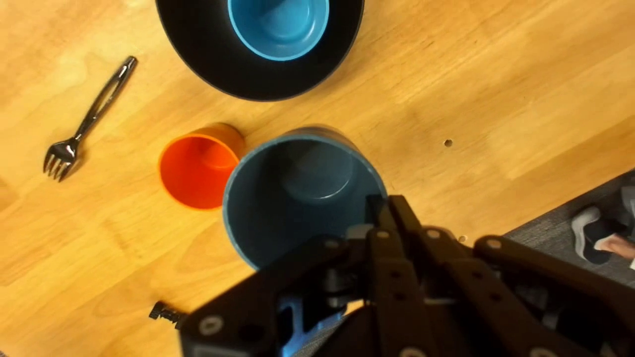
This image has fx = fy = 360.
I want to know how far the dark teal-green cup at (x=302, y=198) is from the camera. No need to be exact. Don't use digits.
Twenty-four centimetres

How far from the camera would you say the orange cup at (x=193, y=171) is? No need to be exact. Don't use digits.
Thirty-nine centimetres

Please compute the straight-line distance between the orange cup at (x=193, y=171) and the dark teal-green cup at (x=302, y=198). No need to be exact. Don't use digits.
Nineteen centimetres

